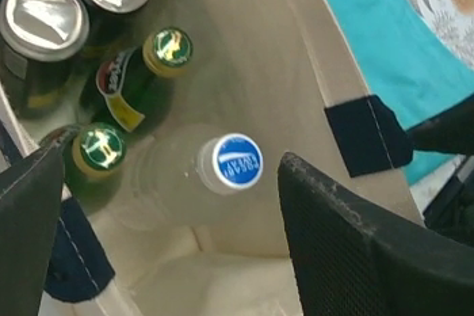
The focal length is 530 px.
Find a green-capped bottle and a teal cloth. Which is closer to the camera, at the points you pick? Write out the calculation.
Green-capped bottle: at (129, 94), depth: about 35.1 cm
Teal cloth: at (415, 73), depth: about 55.8 cm
Compare the depths: 35.1 < 55.8
Answer: green-capped bottle
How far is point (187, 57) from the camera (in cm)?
30.8
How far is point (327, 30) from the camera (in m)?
0.264
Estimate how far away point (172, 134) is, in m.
0.332
